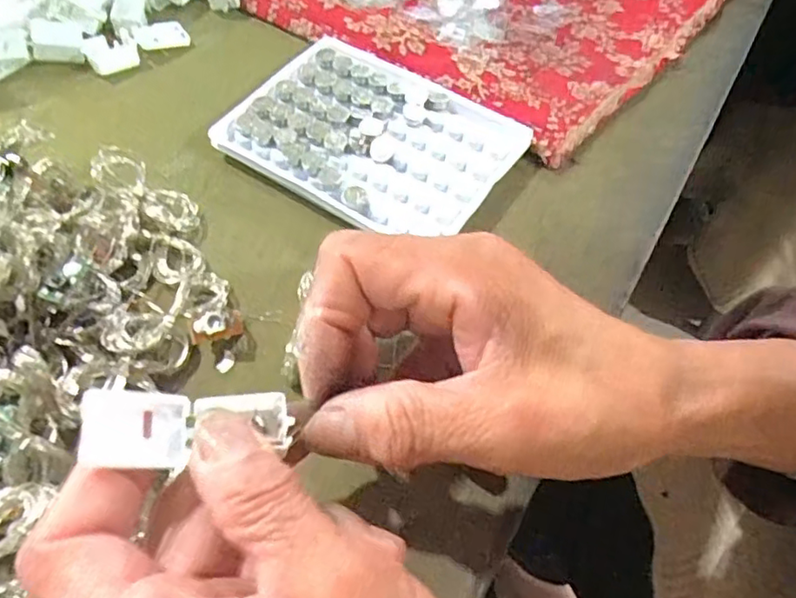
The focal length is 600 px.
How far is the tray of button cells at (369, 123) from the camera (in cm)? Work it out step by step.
Edges: (252, 92), (483, 201)
Real size ≈ 12.4 cm
Size in pixels = √((483 − 252)² + (201 − 92)²) = 255 px
Depth = focal length × real size ÷ size in pixels = 600 × 12.4 ÷ 255 = 29.2 cm
